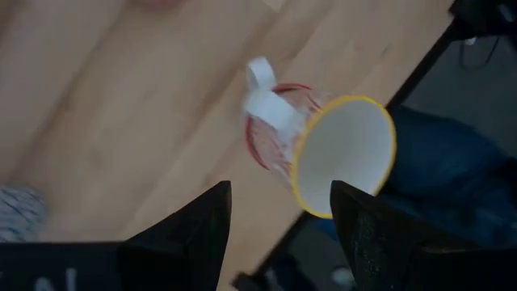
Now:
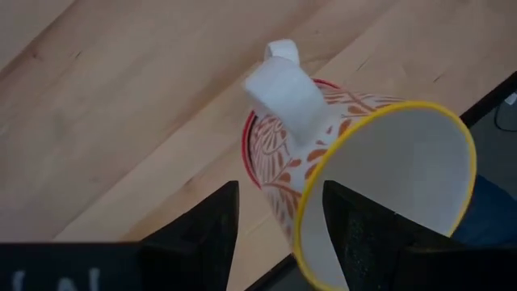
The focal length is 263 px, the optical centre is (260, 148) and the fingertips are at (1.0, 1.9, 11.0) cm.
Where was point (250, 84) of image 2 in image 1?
[250, 109]
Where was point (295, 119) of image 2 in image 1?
[278, 123]
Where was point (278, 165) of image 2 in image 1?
[274, 147]
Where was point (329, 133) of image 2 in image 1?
[300, 126]
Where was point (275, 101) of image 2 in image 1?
[265, 115]
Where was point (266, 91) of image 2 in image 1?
[261, 112]
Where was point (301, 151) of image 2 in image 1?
[286, 139]
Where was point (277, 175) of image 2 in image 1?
[276, 154]
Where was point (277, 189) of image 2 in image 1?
[278, 164]
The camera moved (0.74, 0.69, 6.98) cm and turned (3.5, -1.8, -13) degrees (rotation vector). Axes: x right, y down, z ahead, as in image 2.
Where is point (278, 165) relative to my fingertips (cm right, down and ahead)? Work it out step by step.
Same point in image 1: (274, 147)
Lens distortion: small
Corrected for the turn = (274, 147) rotated by (-3.5, 1.8, 13) degrees = (280, 167)
Shift in x = 280 − 278 = 2 px, too small to triangulate
Depth by eye ≈ 11.8 cm
Right of the camera = (x − centre x) × depth ÷ focal length = (278 − 260) × 11.8 ÷ 263 = 0.8 cm
Down from the camera = (y − centre y) × depth ÷ focal length = (165 − 148) × 11.8 ÷ 263 = 0.8 cm
Offset = (right, down, depth) − fingertips = (0.8, 0.8, 11.8) − (1.0, 1.9, 11.0) = (-0.2, -1.1, 0.8) cm
Between the fingers? maybe
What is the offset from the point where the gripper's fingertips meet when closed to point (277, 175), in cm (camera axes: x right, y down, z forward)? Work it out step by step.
Same point in image 1: (276, 154)
Lens distortion: small
Corrected for the turn = (276, 154) rotated by (-3.5, 1.8, 13) degrees = (281, 174)
Shift in x = 281 − 277 = 4 px, too small to triangulate
Depth by eye ≈ 11.5 cm
Right of the camera = (x − centre x) × depth ÷ focal length = (277 − 260) × 11.5 ÷ 263 = 0.7 cm
Down from the camera = (y − centre y) × depth ÷ focal length = (175 − 148) × 11.5 ÷ 263 = 1.2 cm
Offset = (right, down, depth) − fingertips = (0.7, 1.2, 11.5) − (1.0, 1.9, 11.0) = (-0.3, -0.7, 0.5) cm
Between the fingers? maybe
